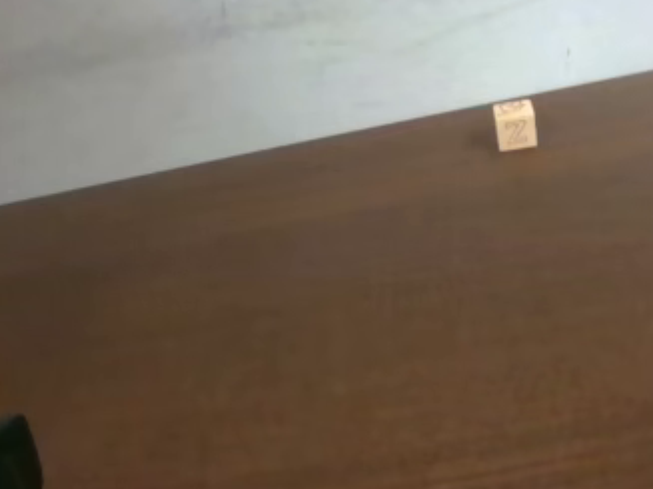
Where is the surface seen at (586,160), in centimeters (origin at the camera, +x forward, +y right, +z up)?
(45.5, 18.8, 6.0)

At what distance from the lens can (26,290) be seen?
51.4cm

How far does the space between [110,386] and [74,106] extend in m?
0.358

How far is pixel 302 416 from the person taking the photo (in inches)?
12.88

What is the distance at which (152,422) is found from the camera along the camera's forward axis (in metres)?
0.352

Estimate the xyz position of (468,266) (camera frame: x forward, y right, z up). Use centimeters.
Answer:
(39.0, 8.6, -1.3)

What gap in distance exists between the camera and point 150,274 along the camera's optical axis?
0.482 meters

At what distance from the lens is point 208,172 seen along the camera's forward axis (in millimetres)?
615

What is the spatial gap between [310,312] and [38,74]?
1.332ft

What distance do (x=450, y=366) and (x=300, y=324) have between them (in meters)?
0.098

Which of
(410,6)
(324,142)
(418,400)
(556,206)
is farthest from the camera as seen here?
(324,142)

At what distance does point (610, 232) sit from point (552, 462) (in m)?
0.169

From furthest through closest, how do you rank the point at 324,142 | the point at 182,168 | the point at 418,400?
the point at 182,168 → the point at 324,142 → the point at 418,400

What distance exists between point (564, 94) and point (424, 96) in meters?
0.128

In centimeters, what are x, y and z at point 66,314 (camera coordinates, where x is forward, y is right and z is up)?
(46.4, -18.0, -4.8)

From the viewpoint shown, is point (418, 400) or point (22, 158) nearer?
point (418, 400)

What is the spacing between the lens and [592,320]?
32.7cm

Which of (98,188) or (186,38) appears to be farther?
(98,188)

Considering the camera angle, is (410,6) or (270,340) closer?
(270,340)

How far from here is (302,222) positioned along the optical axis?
486 millimetres

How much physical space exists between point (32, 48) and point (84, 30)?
0.056 m

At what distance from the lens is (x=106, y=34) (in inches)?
23.55

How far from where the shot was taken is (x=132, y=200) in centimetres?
60.9
